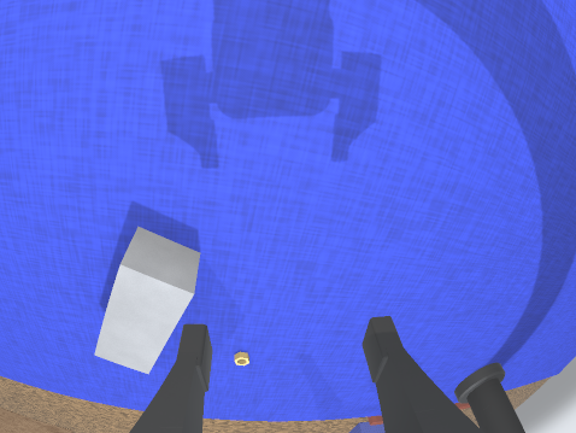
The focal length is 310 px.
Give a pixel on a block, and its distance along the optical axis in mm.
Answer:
(147,300), 172 mm

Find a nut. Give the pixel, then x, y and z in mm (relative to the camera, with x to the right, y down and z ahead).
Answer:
[241, 358], at (-41, 129, 263)

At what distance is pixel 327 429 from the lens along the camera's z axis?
6.985 ft

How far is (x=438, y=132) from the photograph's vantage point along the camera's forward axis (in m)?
0.19

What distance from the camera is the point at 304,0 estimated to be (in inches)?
5.51

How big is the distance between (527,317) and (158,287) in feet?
1.45

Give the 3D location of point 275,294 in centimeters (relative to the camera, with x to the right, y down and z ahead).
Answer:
(-1.0, 6.0, 23.7)

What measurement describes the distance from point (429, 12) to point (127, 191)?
214 mm

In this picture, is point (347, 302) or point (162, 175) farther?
point (347, 302)

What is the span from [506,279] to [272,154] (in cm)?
27.6

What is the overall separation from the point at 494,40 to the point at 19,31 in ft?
0.97

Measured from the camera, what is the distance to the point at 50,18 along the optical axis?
11.7 centimetres

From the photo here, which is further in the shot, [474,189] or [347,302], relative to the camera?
[347,302]

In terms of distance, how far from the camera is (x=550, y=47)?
0.520ft

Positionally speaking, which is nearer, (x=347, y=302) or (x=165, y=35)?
(x=165, y=35)

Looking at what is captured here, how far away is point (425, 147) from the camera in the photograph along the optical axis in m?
0.19

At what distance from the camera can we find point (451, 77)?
16.9 centimetres

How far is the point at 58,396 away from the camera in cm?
156.4

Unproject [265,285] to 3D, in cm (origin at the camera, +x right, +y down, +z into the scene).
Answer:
(-1.7, 5.1, 23.1)
